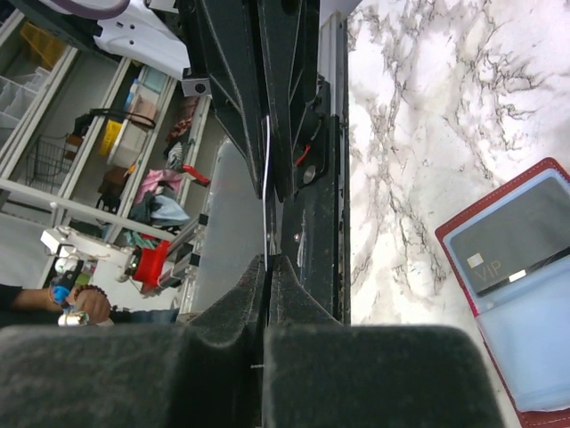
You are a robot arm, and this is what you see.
the spot at (127,90) depth	247.4 centimeters
range to the spot at (45,56)	221.9 centimeters
farther item, the spot at (280,176) vs the spot at (232,116)	the spot at (232,116)
more distant: the spot at (525,214) or the spot at (541,373)	the spot at (525,214)
point-to-point distance the spot at (321,50)–the spot at (525,214)	55.1 centimeters
the spot at (321,50) distance from lens	68.2 centimeters
